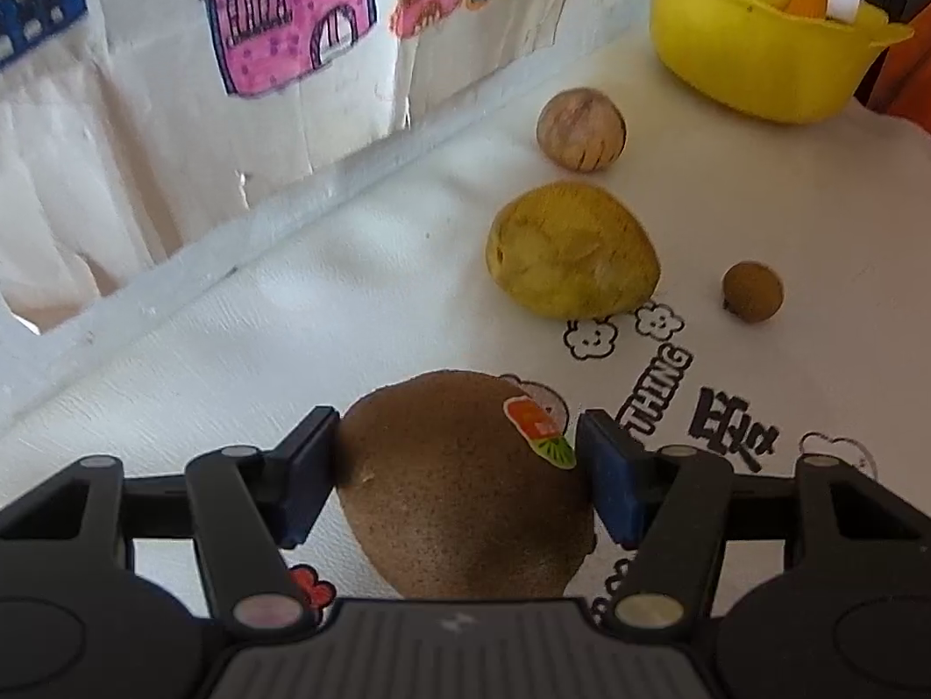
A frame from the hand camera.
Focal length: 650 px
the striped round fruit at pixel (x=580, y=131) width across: 1.9 inches.
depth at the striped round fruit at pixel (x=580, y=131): 13.1 inches.
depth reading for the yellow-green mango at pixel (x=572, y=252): 9.2 inches.
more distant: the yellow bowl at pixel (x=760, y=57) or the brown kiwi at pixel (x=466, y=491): The yellow bowl.
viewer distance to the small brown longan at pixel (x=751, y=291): 10.6 inches.
